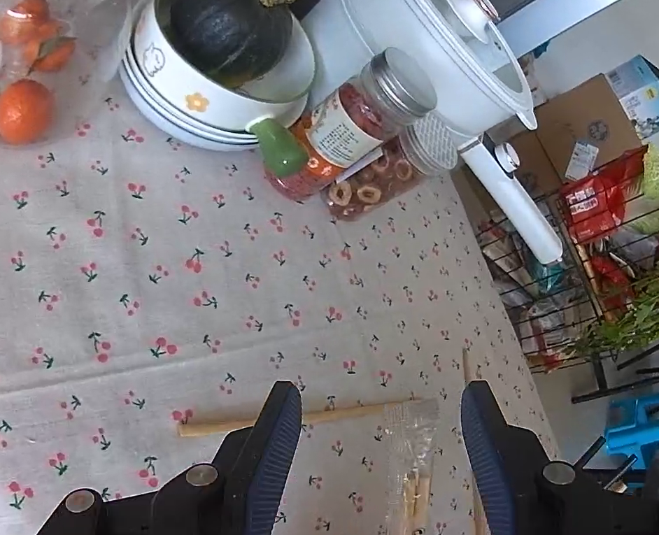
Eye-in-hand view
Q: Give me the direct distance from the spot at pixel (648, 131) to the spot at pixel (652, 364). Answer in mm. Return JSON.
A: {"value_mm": 1777}
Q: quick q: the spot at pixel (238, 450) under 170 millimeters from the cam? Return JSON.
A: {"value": true}
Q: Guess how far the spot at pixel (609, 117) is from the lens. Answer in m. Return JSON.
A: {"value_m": 1.066}
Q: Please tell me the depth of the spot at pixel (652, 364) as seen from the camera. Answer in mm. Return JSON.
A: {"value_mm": 2122}
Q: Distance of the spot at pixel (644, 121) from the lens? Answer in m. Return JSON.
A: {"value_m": 1.078}
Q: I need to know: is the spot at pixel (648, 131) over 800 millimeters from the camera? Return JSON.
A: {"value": true}
